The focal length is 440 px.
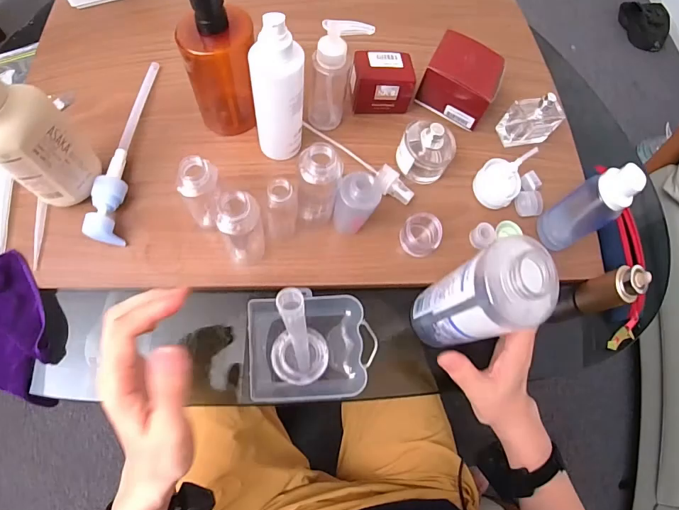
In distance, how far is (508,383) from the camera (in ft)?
1.178

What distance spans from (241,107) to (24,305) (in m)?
0.312

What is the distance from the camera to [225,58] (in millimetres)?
359

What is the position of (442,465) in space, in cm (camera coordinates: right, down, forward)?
(16.2, 29.6, 56.6)

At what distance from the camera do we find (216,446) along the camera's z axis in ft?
1.476

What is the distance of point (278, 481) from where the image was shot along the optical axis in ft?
1.564

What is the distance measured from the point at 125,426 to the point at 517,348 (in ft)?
1.042

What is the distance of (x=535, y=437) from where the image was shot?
1.225 feet

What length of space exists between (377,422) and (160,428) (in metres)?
0.466

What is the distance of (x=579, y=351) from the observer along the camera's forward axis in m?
1.093

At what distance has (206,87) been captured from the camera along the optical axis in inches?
15.61

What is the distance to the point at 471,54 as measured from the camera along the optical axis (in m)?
0.444

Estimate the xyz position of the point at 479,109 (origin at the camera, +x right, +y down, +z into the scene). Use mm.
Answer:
(166, -164, 463)

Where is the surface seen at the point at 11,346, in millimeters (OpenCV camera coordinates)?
(-350, 98, 363)

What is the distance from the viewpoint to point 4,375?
35.7 cm

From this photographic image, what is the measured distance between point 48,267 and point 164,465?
0.271 m

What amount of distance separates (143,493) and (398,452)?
0.426 m

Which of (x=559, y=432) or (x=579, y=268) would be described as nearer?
(x=579, y=268)

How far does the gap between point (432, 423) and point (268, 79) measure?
1.765ft
